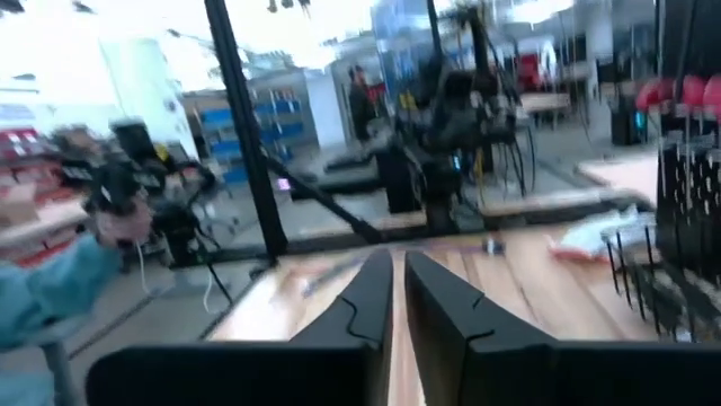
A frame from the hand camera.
Report the depth value at the surface at (400, 334).
About 19.4 inches.
Is the surface at (471, 259) more in the foreground than the surface at (484, 315)? Return a boolean.
False
Of the surface at (203, 387) and the surface at (227, 51), which lies nearer to the camera?
The surface at (203, 387).
